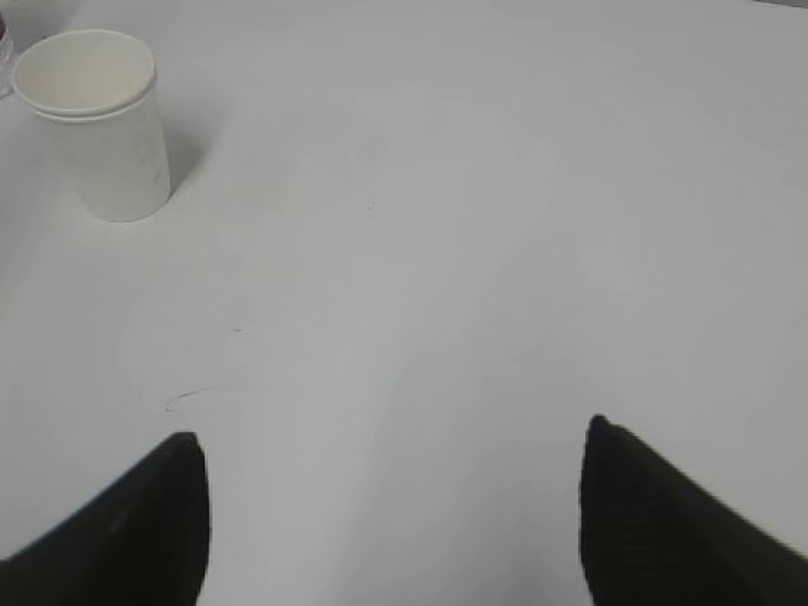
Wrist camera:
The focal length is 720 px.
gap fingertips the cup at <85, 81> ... 38.2 centimeters
